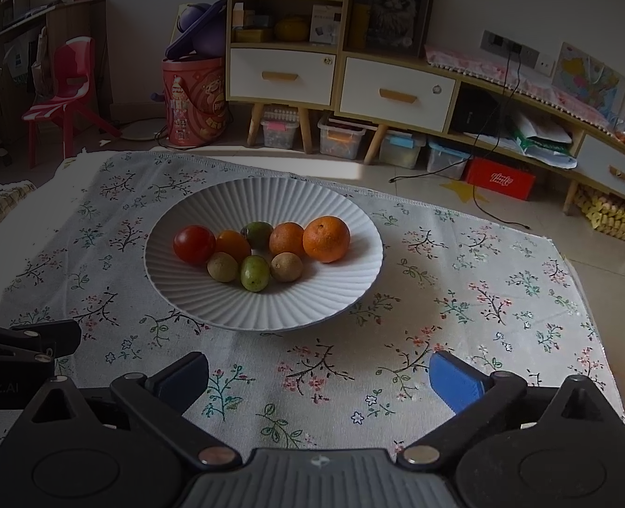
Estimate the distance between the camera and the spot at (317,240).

Depth: 295 millimetres.

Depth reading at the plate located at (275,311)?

Depth: 259 millimetres.

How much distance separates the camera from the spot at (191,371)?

Depth: 106 millimetres.

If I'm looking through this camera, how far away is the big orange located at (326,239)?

Depth: 292 millimetres.

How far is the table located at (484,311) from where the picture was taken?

316 millimetres, roughly.

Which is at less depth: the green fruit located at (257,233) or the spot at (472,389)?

The spot at (472,389) is closer.

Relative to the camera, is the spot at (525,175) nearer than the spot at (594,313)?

no

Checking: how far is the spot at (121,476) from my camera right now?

Its depth is about 43 millimetres.

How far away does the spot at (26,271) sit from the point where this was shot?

It's about 284 millimetres away.

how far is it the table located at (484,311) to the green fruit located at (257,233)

About 238 millimetres.

